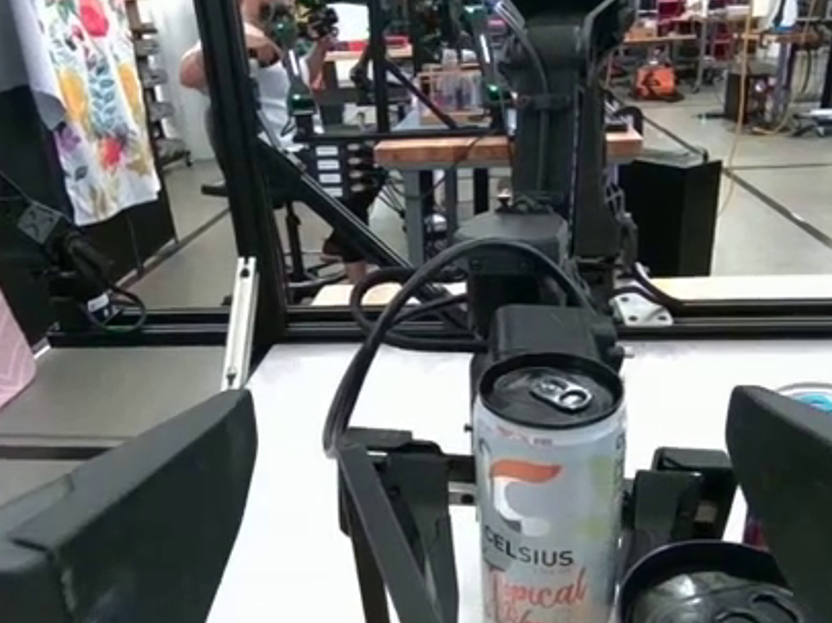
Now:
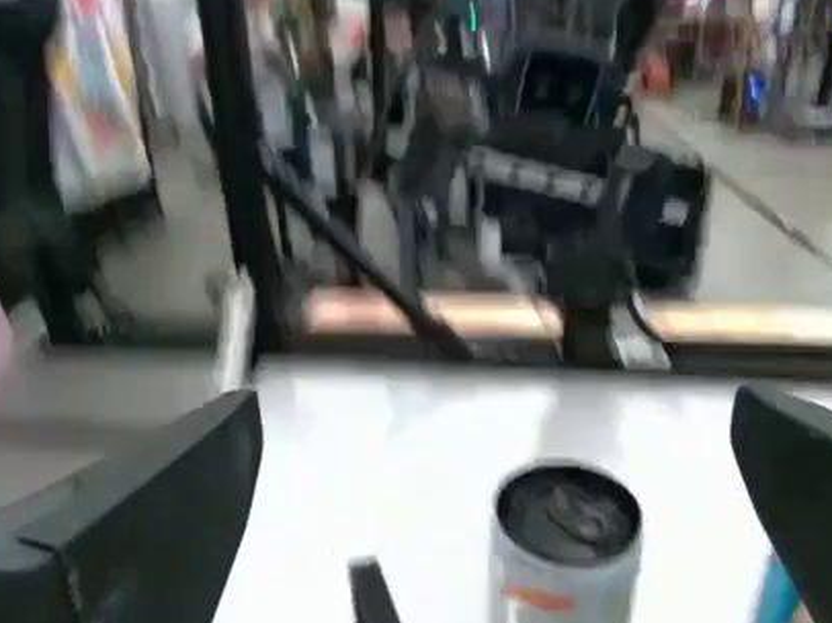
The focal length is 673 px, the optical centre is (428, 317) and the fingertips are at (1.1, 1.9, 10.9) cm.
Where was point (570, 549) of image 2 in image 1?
[554, 417]
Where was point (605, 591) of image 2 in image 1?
[591, 456]
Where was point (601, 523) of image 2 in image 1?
[585, 395]
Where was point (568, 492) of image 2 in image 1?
[551, 374]
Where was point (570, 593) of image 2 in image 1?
[556, 459]
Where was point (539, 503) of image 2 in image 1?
[523, 384]
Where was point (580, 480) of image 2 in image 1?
[565, 365]
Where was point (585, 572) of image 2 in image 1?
[569, 436]
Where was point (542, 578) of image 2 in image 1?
[527, 448]
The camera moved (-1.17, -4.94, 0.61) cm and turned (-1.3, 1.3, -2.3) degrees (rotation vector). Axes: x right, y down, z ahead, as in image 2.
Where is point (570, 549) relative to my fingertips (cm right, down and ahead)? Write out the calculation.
Same point in image 1: (554, 417)
Lens distortion: small
With the camera's turn undone = (554, 417) rotated by (1.3, -1.3, 2.3) degrees = (534, 406)
Parallax in y = 406 - 549 = -143 px
Pixels from centre = 406 - 317 = 89 px
Depth = (focal length * move down - pixels from centre * move ahead) / parallax = (673 * (-4.94) - 89 * 0.61) / (-143) = (-3324.62 - 54.29) / (-143) = -3378.91 / (-143) = 23.6 cm
Right of the camera = (x - centre x) * depth / focal length = (570 - 428) * 23.6 / 673 = 5.0 cm
Down from the camera = (y - centre y) * depth / focal length = (549 - 317) * 23.6 / 673 = 8.1 cm
From the fingertips = (right, down, depth) - fingertips = (5.0, 8.1, 23.6) - (1.1, 1.9, 10.9) = (3.9, 6.2, 12.7) cm
Would closing now pinch that exact spot? no
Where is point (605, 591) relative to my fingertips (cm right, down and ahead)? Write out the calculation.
Same point in image 1: (591, 456)
Lens distortion: small
With the camera's turn undone = (591, 456) rotated by (1.3, -1.3, 2.3) degrees = (569, 446)
Parallax in y = 446 - 591 = -145 px
Pixels from centre = 446 - 317 = 129 px
Depth = (focal length * move down - pixels from centre * move ahead) / parallax = (673 * (-4.94) - 129 * 0.61) / (-145) = (-3324.62 - 78.69) / (-145) = -3403.31 / (-145) = 23.5 cm
Right of the camera = (x - centre x) * depth / focal length = (605 - 428) * 23.5 / 673 = 6.2 cm
Down from the camera = (y - centre y) * depth / focal length = (591 - 317) * 23.5 / 673 = 9.6 cm
From the fingertips = (right, down, depth) - fingertips = (6.2, 9.6, 23.5) - (1.1, 1.9, 10.9) = (5.1, 7.7, 12.6) cm
Would closing now pinch that exact spot? no
